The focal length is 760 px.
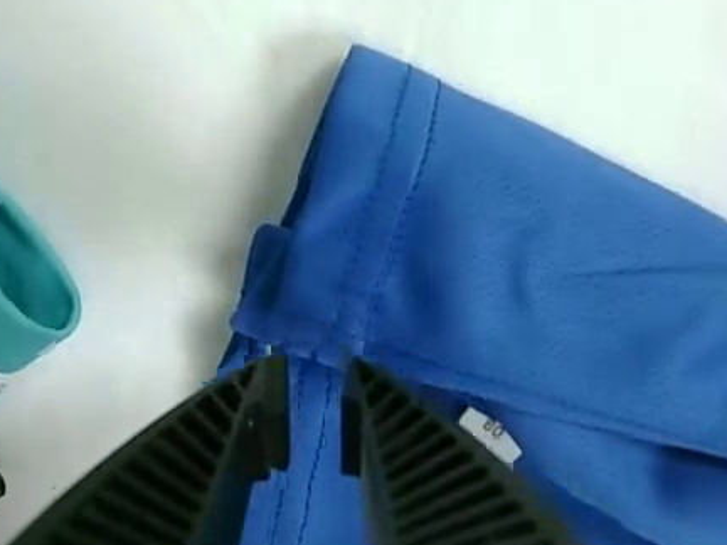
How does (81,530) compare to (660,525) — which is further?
(660,525)

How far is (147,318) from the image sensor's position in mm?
169

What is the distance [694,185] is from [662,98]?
0.020m

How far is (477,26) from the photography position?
6.14 inches

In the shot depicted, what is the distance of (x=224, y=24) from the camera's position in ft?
0.510

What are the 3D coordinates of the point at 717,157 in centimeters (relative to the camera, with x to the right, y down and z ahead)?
(7.3, -2.4, 16.4)

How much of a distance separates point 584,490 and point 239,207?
0.304 feet

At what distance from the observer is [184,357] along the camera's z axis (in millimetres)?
171

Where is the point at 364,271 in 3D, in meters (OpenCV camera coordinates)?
(0.000, 0.000, 0.153)

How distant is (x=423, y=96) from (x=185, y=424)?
80mm

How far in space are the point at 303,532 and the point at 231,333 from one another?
47mm

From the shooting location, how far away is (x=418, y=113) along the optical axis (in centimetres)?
15.1

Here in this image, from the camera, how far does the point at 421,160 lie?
151 millimetres

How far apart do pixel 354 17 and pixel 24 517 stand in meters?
0.138

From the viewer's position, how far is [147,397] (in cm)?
17.3

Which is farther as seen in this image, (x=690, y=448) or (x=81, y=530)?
(x=690, y=448)

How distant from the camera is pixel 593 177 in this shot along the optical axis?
0.155 m

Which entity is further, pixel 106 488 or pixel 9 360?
pixel 9 360

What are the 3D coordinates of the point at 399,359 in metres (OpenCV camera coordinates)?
(0.007, 0.018, 0.156)

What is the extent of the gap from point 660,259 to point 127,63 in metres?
0.116

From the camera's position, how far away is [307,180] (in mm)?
157
